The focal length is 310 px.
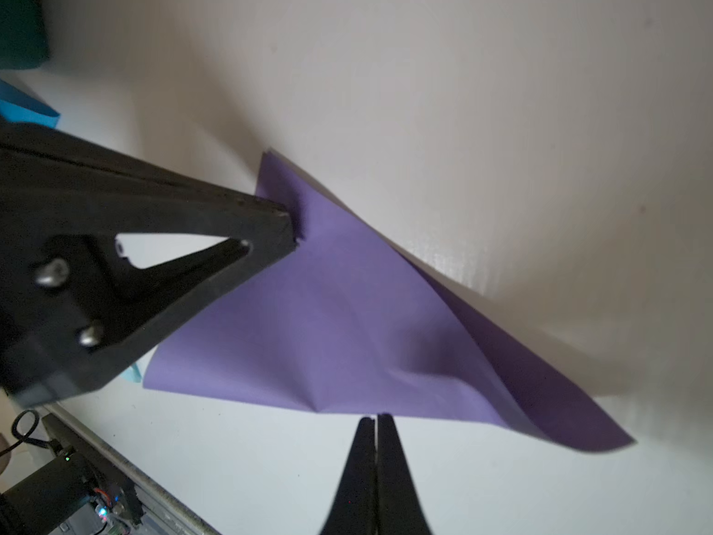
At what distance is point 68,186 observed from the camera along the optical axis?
76mm

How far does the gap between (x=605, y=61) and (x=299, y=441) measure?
184 mm

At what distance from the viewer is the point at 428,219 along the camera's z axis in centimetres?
9.0

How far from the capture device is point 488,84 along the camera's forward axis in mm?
72

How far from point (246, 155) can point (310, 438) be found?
0.13 metres

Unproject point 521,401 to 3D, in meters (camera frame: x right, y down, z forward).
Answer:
(0.051, 0.039, 0.095)

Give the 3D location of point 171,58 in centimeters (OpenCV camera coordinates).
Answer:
(-6.8, -7.1, 11.4)

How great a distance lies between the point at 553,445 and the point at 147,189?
0.14m

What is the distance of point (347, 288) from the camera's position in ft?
0.36

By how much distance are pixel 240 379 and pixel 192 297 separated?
47 mm

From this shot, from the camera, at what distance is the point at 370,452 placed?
7.9 cm

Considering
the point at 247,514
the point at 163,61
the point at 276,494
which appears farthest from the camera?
the point at 247,514

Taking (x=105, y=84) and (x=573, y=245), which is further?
(x=105, y=84)

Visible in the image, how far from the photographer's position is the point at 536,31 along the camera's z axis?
0.214 feet

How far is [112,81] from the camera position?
0.13 meters

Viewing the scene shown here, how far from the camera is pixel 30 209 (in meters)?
0.07

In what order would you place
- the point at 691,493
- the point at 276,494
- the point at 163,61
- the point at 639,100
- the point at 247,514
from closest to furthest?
the point at 639,100, the point at 691,493, the point at 163,61, the point at 276,494, the point at 247,514

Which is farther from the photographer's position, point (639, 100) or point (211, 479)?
point (211, 479)

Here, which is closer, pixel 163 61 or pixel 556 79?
pixel 556 79

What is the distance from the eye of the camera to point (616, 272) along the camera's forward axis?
2.88 inches

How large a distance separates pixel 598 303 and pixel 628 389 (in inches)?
0.96

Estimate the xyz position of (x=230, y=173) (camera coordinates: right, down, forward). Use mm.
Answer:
(-48, -34, 120)

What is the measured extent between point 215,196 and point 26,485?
488 millimetres
